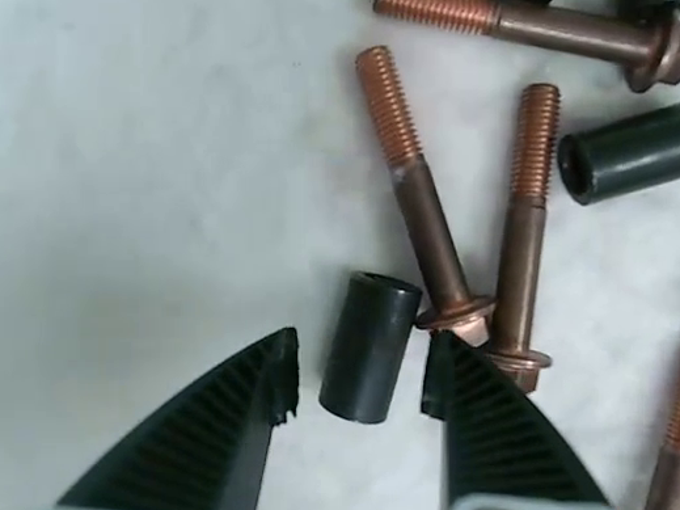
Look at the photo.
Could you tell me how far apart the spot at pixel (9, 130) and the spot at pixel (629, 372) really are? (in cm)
Roughly 17.5cm.

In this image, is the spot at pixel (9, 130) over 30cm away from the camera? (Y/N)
N.

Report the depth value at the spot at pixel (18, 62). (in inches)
Approximately 5.8in.

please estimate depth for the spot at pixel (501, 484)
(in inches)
Depth: 3.4in.

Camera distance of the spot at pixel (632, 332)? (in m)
The depth is 0.160m.

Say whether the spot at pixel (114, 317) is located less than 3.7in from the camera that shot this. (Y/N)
N.

